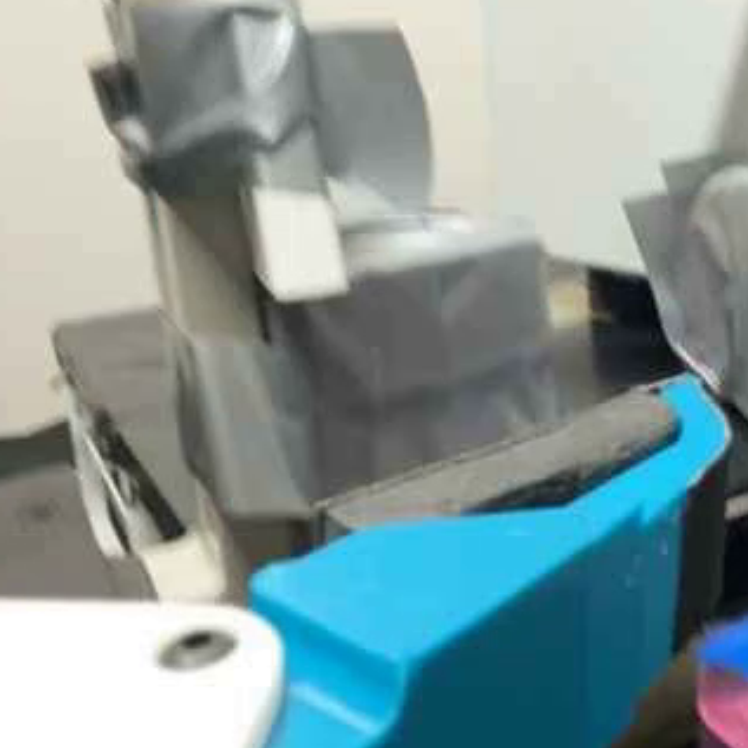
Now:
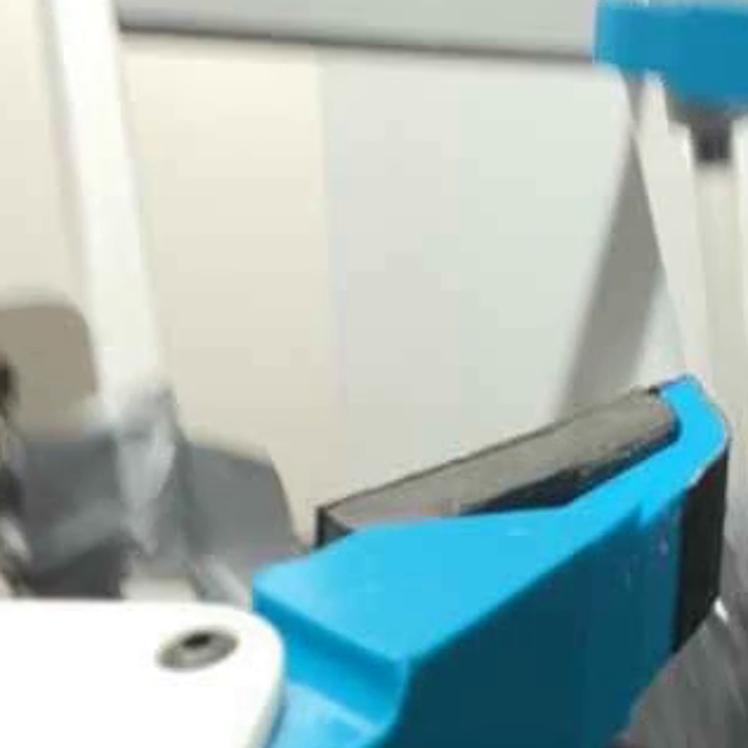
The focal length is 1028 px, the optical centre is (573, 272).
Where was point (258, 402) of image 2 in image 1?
hidden
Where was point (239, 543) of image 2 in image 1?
[371, 146]
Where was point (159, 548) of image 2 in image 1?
[285, 148]
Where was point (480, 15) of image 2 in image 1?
out of view
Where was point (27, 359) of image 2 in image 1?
out of view
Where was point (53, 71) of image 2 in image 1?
out of view
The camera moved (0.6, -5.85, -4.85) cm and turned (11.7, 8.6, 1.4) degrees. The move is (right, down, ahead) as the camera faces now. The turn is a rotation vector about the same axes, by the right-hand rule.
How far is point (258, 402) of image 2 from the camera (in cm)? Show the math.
In image 1: hidden, so can't triangulate
Depth ≈ 83.3 cm
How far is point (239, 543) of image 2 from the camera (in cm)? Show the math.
In image 1: (371, 146)
Lens distortion: small
With the camera's turn undone = (371, 146) rotated by (-11.7, -8.6, -1.4) degrees = (205, 363)
Shift in y = 363 - 543 = -180 px
Pixels from centre = 363 - 272 = 91 px
Depth = (focal length * move down - pixels from centre * move ahead) / shift = (1028 * (-5.85) - 91 * (-4.85)) / (-180) = (-6013.8 - (-441.35)) / (-180) = -5572.45 / (-180) = 31.0 cm
